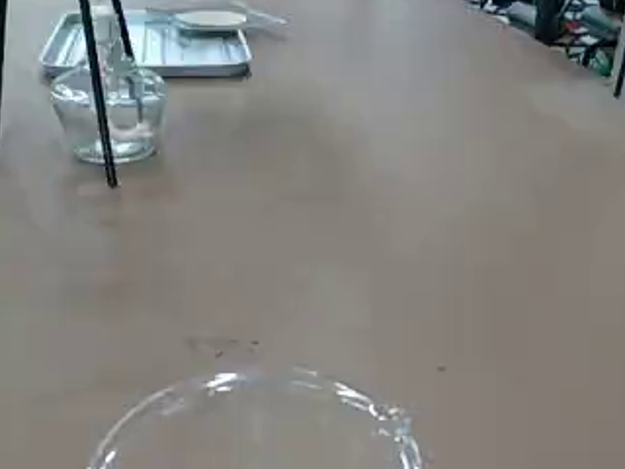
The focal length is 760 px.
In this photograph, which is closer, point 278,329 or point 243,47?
point 278,329

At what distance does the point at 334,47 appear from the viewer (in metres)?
0.856

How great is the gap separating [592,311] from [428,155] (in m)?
0.217

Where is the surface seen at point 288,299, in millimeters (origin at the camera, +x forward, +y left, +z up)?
(368, 12, -32)

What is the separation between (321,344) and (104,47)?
0.281 m

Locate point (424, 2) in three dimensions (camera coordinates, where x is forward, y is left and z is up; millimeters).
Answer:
(1135, -164, 336)

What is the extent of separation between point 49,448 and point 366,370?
130mm

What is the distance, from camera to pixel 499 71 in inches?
31.15

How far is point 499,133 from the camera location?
0.609 meters

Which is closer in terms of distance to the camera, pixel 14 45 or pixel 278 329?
pixel 278 329

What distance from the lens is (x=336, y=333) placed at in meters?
0.343

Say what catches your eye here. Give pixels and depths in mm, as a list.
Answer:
- alcohol lamp (116, 112): 503 mm

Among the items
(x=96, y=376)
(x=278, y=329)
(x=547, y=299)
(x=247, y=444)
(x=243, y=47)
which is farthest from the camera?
(x=243, y=47)

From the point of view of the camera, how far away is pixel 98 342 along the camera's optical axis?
0.330 metres

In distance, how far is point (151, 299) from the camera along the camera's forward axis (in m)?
0.364

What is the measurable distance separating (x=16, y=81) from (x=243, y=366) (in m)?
0.487

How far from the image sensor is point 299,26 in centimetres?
94.6

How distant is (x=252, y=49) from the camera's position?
0.833m
